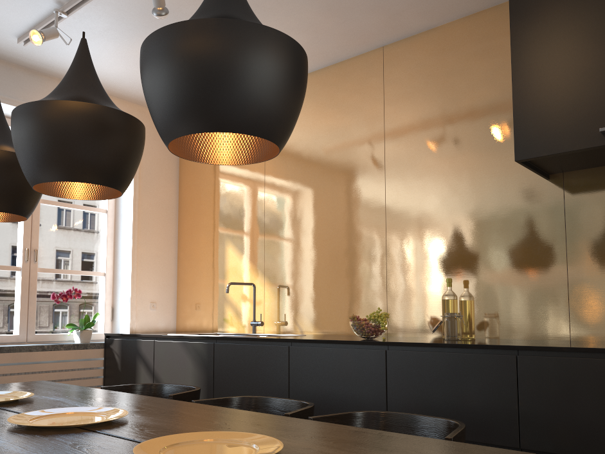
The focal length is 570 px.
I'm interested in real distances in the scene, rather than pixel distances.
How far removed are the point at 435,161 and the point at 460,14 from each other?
0.86 meters

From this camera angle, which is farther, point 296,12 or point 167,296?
point 167,296

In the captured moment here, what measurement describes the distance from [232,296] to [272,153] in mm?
3112

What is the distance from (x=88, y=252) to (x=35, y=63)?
161 feet

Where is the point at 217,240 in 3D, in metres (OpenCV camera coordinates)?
(-0.70, 0.12, 4.68)

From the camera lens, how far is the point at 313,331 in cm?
393

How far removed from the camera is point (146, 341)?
157 inches

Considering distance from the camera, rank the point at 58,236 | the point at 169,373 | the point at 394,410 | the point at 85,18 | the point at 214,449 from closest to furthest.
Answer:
the point at 214,449 → the point at 394,410 → the point at 85,18 → the point at 169,373 → the point at 58,236

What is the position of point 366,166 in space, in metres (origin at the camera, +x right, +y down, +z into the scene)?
(0.42, -0.40, 3.82)

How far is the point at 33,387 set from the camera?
2610mm

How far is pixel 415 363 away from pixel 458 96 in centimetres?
168

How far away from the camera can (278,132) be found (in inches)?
52.9

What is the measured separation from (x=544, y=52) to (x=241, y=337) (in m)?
2.19

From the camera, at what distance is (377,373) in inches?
108

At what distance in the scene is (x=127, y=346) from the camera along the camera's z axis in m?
4.13

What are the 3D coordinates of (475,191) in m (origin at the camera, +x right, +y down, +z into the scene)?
(0.99, -0.20, 3.30)

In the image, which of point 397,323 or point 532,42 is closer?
point 532,42

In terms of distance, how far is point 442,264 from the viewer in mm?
3371

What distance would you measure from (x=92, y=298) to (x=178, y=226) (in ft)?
158

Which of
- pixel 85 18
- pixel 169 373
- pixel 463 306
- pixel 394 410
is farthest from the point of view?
pixel 169 373

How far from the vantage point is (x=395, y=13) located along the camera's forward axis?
345 cm

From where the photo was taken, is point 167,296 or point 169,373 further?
point 167,296

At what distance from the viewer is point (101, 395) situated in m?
2.33
